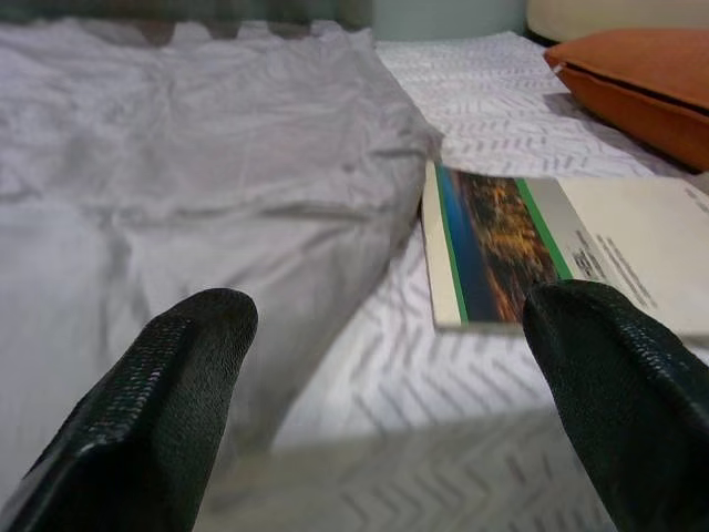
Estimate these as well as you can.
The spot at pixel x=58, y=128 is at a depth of 19.8 inches.
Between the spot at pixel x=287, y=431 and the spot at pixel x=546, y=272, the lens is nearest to the spot at pixel x=287, y=431.
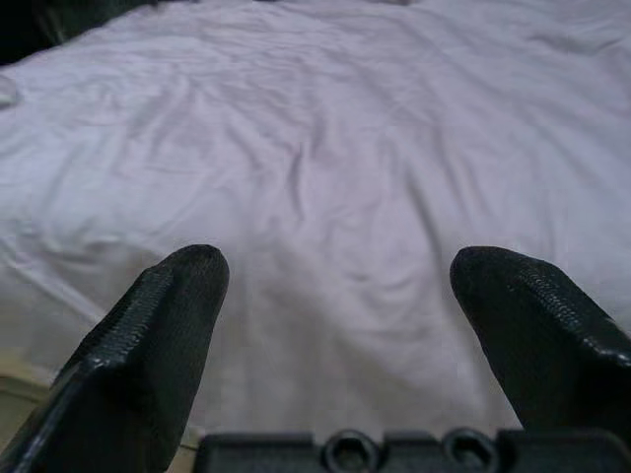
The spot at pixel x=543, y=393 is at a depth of 2.7 inches.
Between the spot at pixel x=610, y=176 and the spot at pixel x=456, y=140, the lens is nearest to the spot at pixel x=610, y=176.
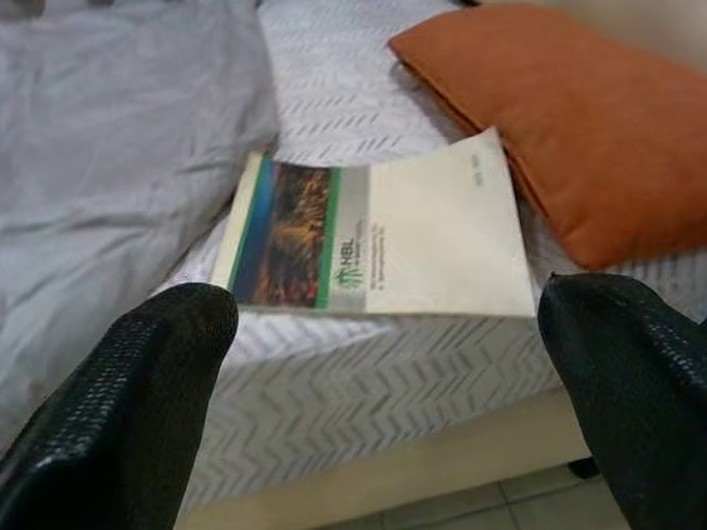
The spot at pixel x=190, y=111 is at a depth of 25.8 inches.
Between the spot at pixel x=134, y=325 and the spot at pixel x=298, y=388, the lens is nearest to the spot at pixel x=134, y=325.
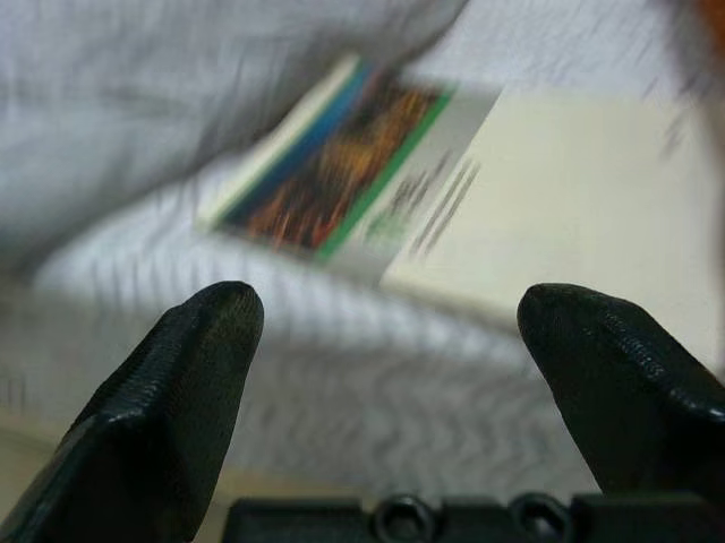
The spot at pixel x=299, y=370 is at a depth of 10.4 inches.
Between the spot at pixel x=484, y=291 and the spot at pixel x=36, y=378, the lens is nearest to the spot at pixel x=484, y=291.
